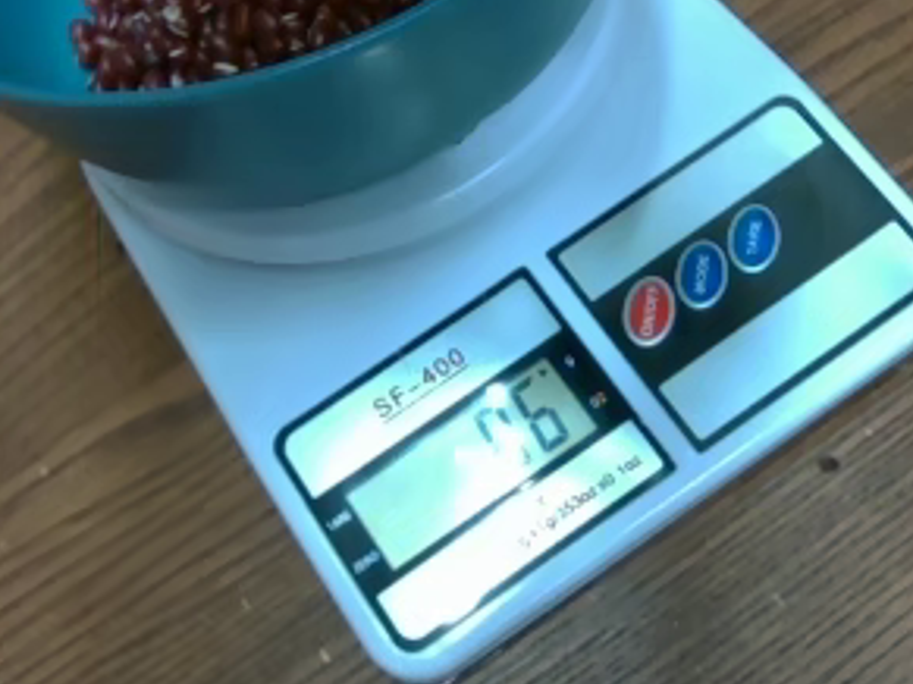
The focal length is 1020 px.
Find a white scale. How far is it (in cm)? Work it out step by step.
Location: (516, 340)
Edge pixels: (239, 440), (805, 86)
Size in the image = sqrt((805 - 239)^2 + (440 - 86)^2) = 668 px
True size ≈ 15.2 cm
Distance = focal length * true size / size in the image = 1020 * 15.2 / 668 = 23.2 cm
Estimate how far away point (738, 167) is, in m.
0.23
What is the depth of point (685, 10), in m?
0.25
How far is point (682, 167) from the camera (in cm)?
23.2
